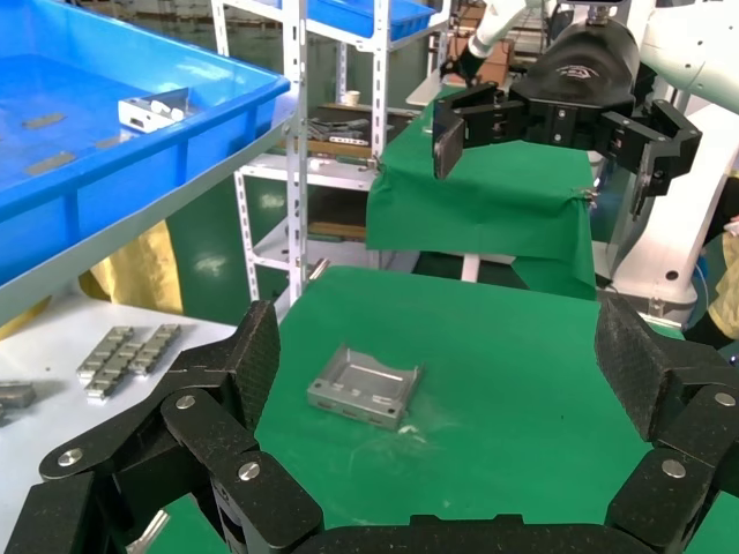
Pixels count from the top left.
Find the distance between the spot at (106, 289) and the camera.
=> Approx. 83.6 cm.
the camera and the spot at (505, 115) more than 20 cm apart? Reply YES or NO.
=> YES.
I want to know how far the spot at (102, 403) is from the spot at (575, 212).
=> Approx. 82.9 cm.
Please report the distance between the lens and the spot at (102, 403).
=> Approx. 62.6 cm.
